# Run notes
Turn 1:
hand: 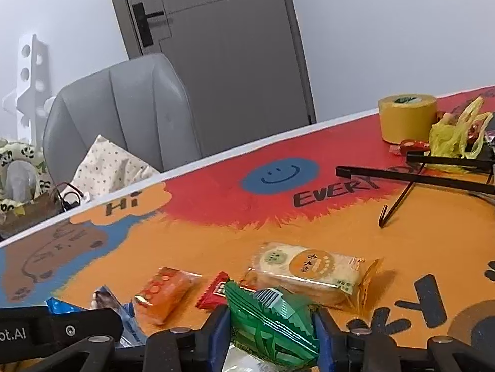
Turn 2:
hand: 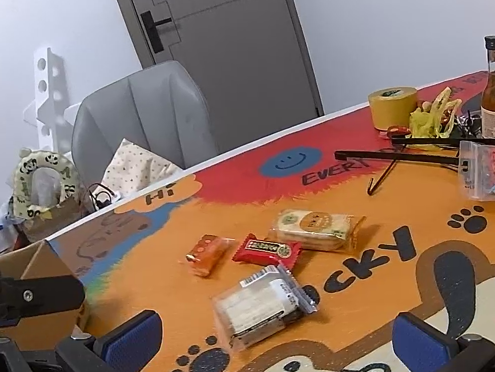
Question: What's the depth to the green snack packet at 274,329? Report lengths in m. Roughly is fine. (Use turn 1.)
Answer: 0.13

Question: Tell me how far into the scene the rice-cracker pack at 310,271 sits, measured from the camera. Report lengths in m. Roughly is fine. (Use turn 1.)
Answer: 0.27

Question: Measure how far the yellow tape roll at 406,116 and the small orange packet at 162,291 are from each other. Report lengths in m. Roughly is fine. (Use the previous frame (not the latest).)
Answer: 0.35

